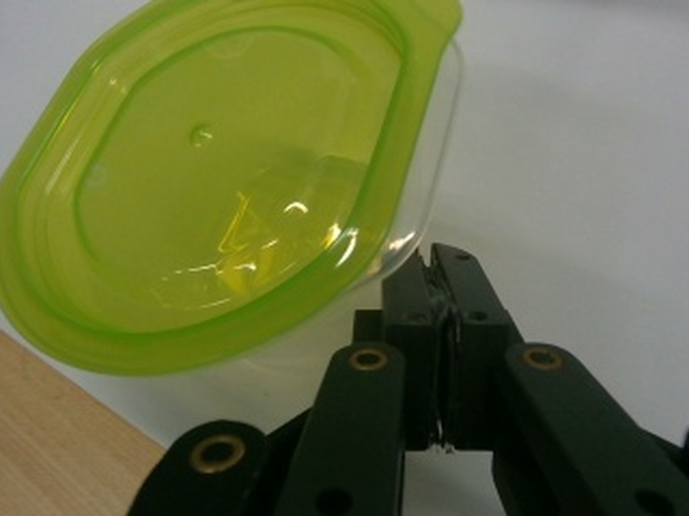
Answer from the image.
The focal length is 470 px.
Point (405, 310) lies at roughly eight centimetres from the camera.
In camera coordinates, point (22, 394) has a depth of eighteen centimetres.
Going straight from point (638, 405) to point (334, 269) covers nine centimetres.
